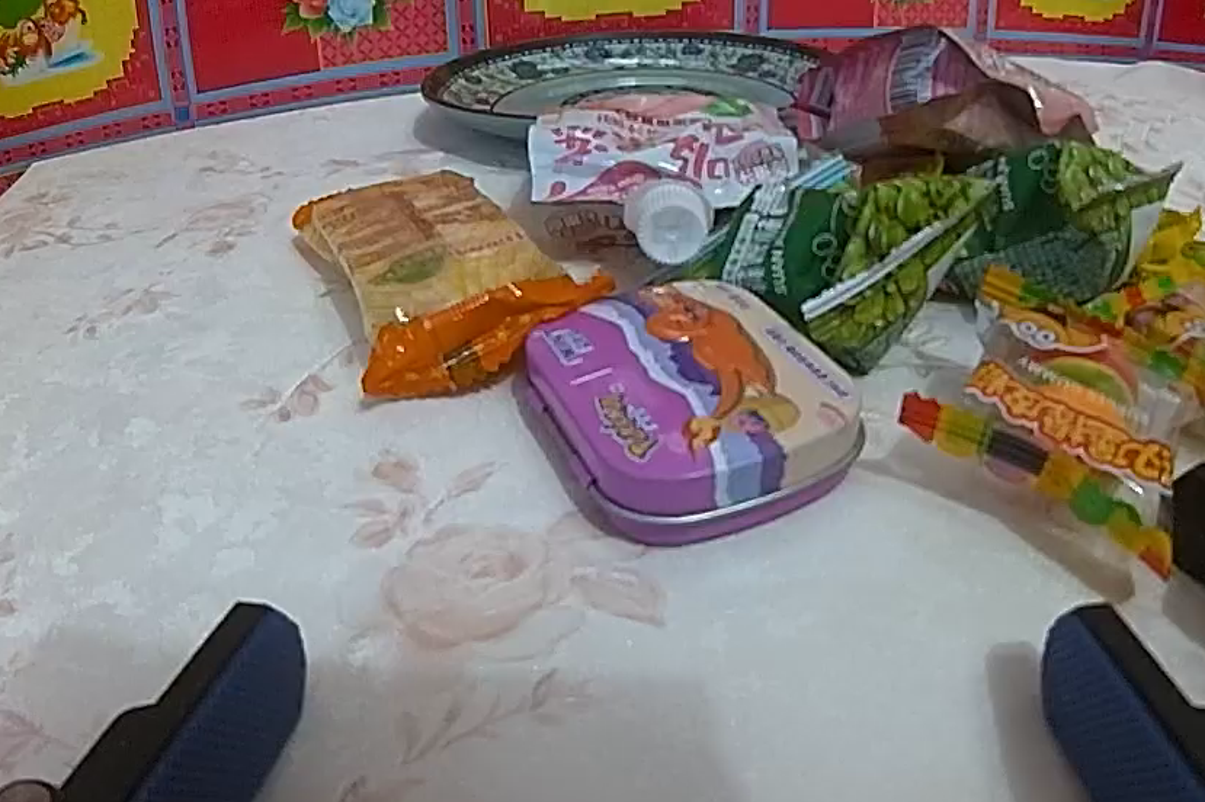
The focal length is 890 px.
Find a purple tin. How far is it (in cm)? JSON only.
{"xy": [692, 410], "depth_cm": 14.1}
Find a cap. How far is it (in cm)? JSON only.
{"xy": [669, 223], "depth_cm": 18.3}
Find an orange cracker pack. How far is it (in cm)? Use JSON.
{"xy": [430, 279], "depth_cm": 17.0}
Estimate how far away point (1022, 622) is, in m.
0.120
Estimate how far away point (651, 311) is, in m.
0.168
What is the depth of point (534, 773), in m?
0.101
